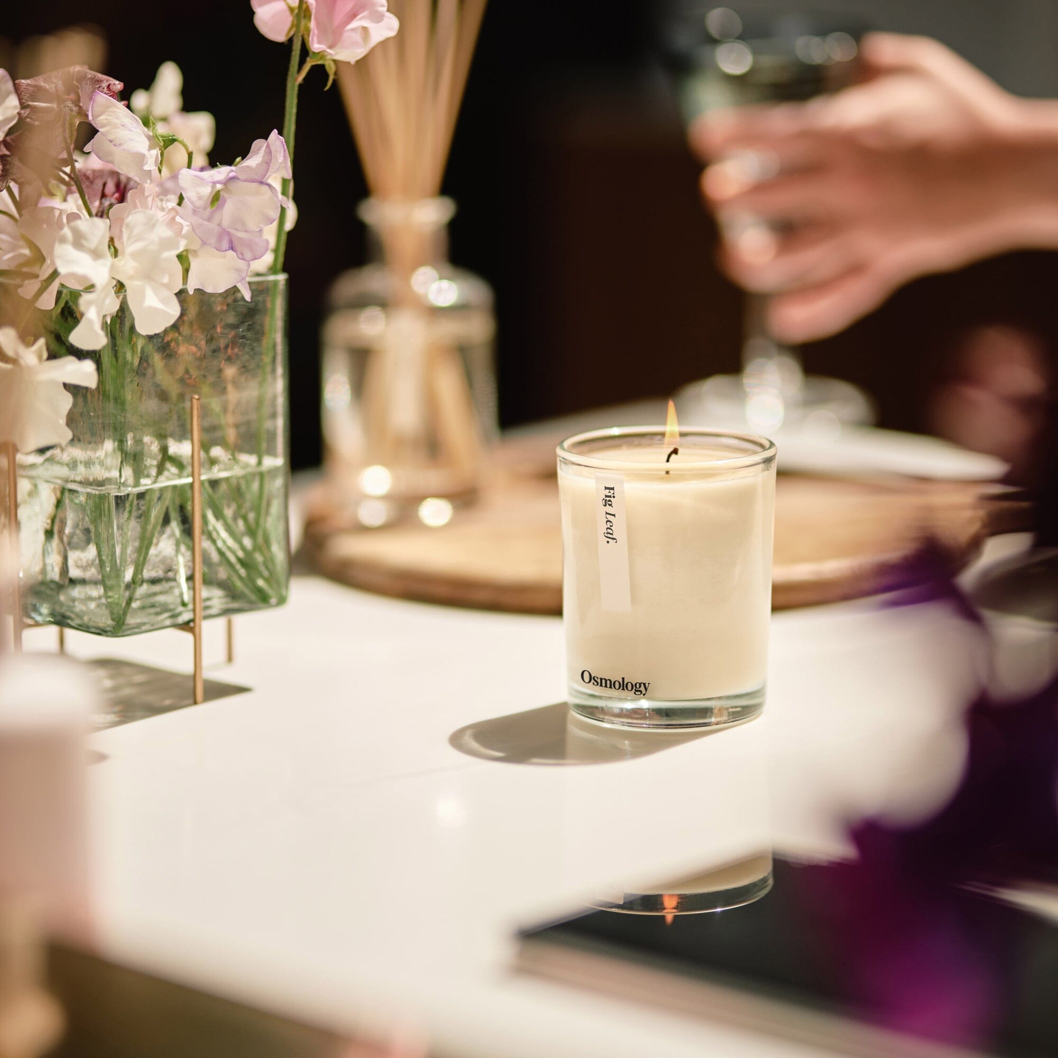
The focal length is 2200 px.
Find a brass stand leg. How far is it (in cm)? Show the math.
Position in the image: (195, 541)
Edges: (195, 393), (198, 704)
Size in pixels = √((198 - 195)² + (704 - 393)²) = 311 px
Actual size ≈ 10.3 cm
Depth = focal length · actual size / size in pixels = 2200 · 10.3 / 311 = 72.9 cm
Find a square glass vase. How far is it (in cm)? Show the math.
Position in the image: (148, 470)
Edges: (91, 631), (253, 279)
Size in pixels = √((253 - 91)² + (631 - 279)²) = 387 px
Actual size ≈ 12.9 cm
Depth = focal length · actual size / size in pixels = 2200 · 12.9 / 387 = 73.3 cm
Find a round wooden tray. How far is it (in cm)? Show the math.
Position in the image: (527, 539)
Edges: (310, 550), (1024, 523)
Size in pixels = √((1024 - 310)² + (550 - 523)²) = 715 px
Actual size ≈ 30.3 cm
Depth = focal length · actual size / size in pixels = 2200 · 30.3 / 715 = 93.2 cm
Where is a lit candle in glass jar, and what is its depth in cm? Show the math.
Position in the image: (666, 574)
Edges: (669, 406), (669, 723)
Size in pixels = 723 - 406 = 317 px
Actual size ≈ 10.2 cm
Depth = focal length · actual size / size in pixels = 2200 · 10.2 / 317 = 70.8 cm
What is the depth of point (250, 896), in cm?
60.6
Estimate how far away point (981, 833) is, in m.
0.58
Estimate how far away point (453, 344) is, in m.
1.05
